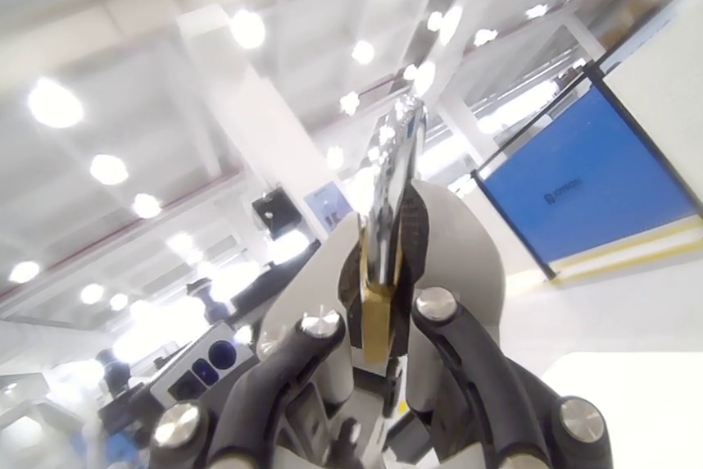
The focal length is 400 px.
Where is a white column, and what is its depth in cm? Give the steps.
Pixel: (251, 111)
Opposite edges: (183, 17), (314, 200)
Size in pixels = sqrt((314 - 183)^2 + (200 - 17)^2) = 225 px
Actual size: about 170.7 cm
Depth = focal length * actual size / size in pixels = 400 * 170.7 / 225 = 303.5 cm
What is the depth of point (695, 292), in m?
1.765
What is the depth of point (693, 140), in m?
1.993
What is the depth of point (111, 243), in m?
5.511
